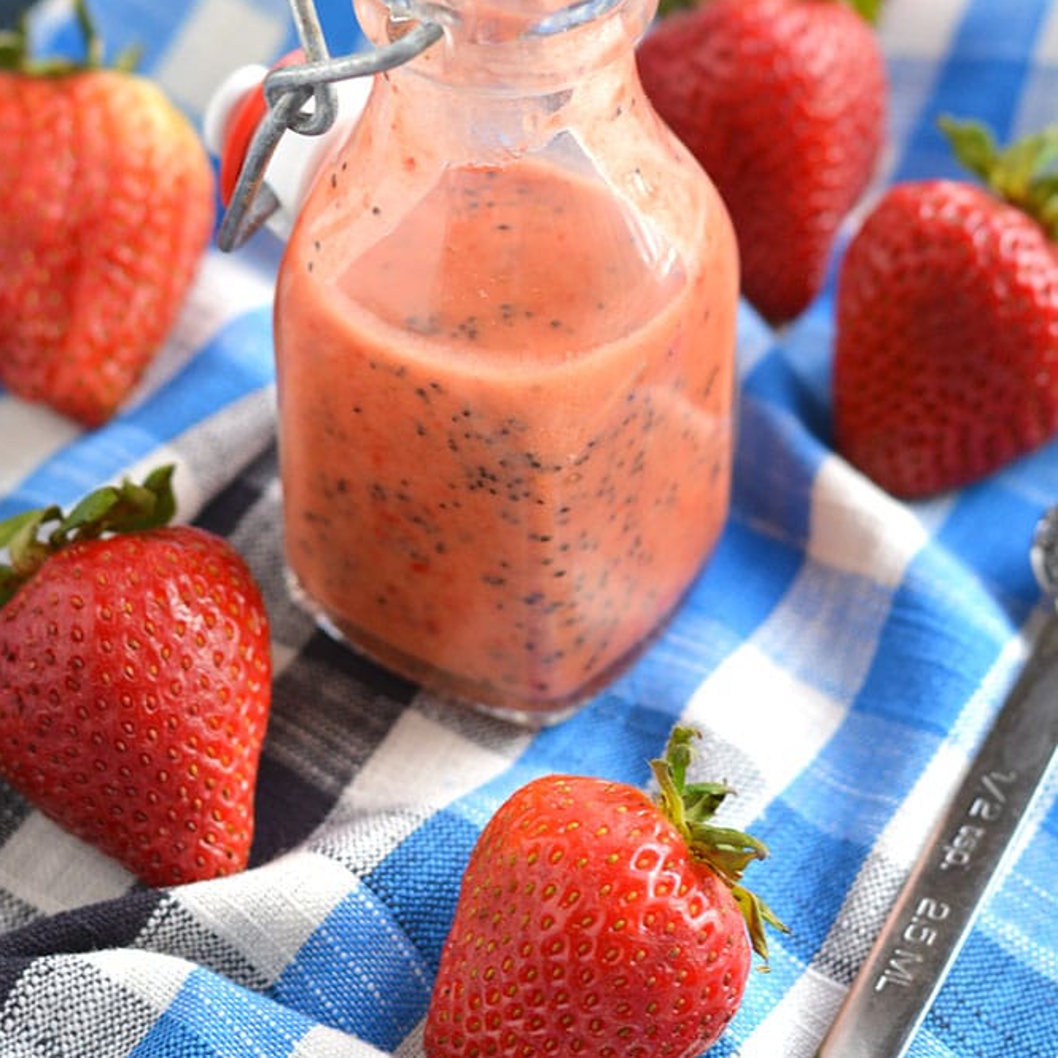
**Question:** How far from the camera would you say the green strawberry leaf seen at (40, 543) is? In cm, please.
**Answer:** 36.8

**Question:** What's the camera depth reading for the strawberry seen at (64, 220)? In cm, please.
**Answer:** 40.8

**Question:** What's the distance to point (326, 694) from the camera position? In cm, please.
**Answer:** 38.9

**Question:** Depth to the glass bottle seen at (506, 253), please. In cm, please.
**Answer:** 34.5

**Question:** Check whether point (338, 783) lies at a greater depth than the metal wire clasp seen at (317, 70).
**Answer:** Yes.

**Question:** What depth would a depth sensor at the camera report for point (303, 599)? In cm, please.
**Answer:** 39.6

**Question:** What is the depth value of point (393, 657)? In cm, please.
**Answer:** 38.8

